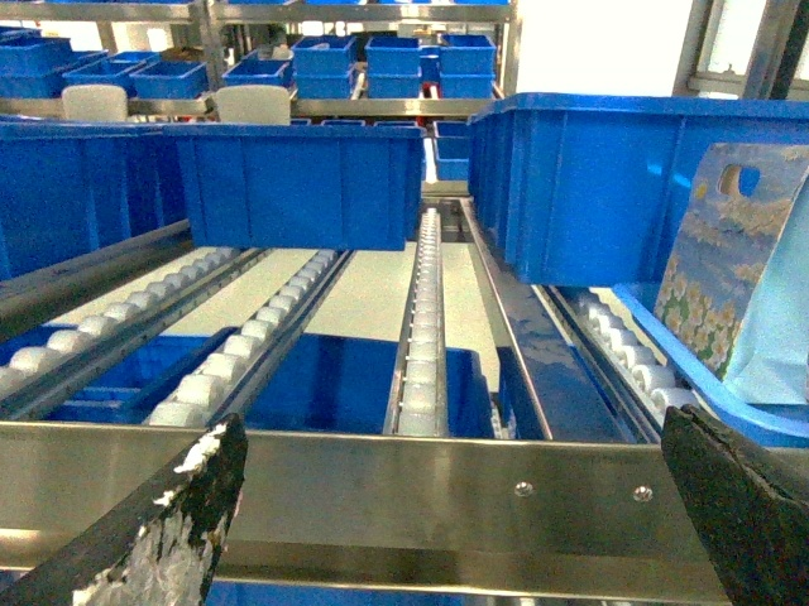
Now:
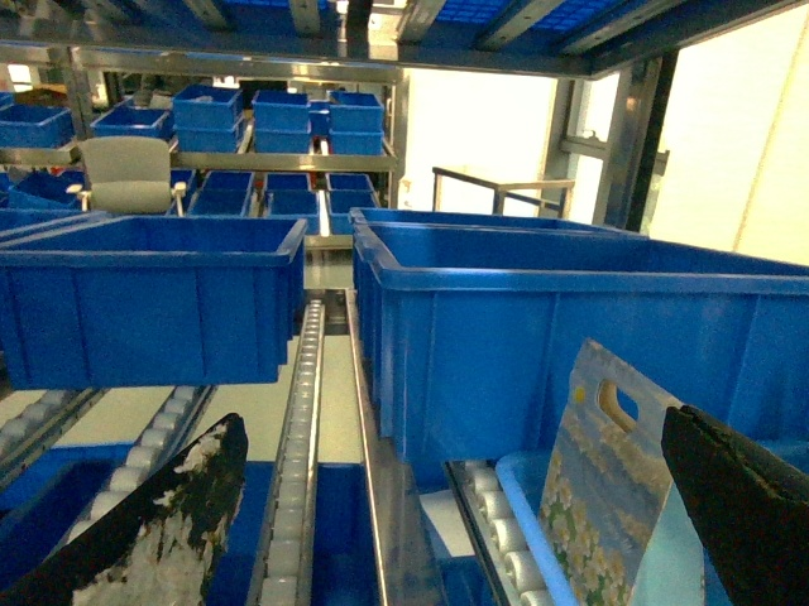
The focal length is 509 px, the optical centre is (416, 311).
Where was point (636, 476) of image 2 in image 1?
[753, 228]
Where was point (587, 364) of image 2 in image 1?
[710, 163]
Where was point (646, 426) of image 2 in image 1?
[767, 180]
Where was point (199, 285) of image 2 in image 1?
[342, 156]
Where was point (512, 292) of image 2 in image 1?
[638, 118]
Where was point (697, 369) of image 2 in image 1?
out of view
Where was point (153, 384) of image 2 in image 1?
[302, 247]
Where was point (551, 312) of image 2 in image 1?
[675, 138]
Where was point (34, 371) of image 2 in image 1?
[210, 230]
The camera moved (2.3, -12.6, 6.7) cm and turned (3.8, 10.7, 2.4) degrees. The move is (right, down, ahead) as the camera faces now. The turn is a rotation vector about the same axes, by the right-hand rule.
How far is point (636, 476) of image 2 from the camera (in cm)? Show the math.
In image 1: (753, 228)
Lens distortion: small
With the camera's turn undone = (753, 228) rotated by (-3.8, -10.7, -2.4) degrees = (625, 258)
Disparity in y = 258 - 476 = -218 px
Pixels from centre = 258 - 311 = -53 px
Depth = (focal length * move down - pixels from centre * move ahead) / disparity = (509 * (-12.6) - (-53) * 6.7) / (-218) = (-6413.4 - (-355.1)) / (-218) = -6058.3 / (-218) = 27.8 cm
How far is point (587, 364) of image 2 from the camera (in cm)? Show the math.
In image 1: (710, 163)
Lens distortion: small
With the camera's turn undone = (710, 163) rotated by (-3.8, -10.7, -2.4) degrees = (586, 200)
Disparity in y = 200 - 364 = -164 px
Pixels from centre = 200 - 311 = -111 px
Depth = (focal length * move down - pixels from centre * move ahead) / disparity = (509 * (-12.6) - (-111) * 6.7) / (-164) = (-6413.4 - (-743.7)) / (-164) = -5669.7 / (-164) = 34.6 cm
